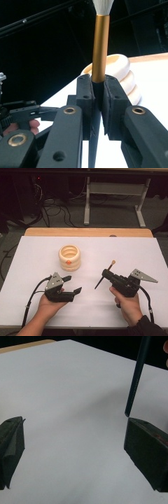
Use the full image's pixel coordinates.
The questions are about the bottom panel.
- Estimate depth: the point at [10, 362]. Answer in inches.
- It's roughly 13.6 in from the lens.
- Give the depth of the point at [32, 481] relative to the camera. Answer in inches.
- About 5.8 in.
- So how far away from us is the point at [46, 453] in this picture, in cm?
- Depth: 17.5 cm.
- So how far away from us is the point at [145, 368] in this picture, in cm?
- It's roughly 47.2 cm from the lens.
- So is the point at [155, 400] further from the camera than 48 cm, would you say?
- no
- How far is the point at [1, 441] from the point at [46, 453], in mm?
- Somewhere around 116 mm.
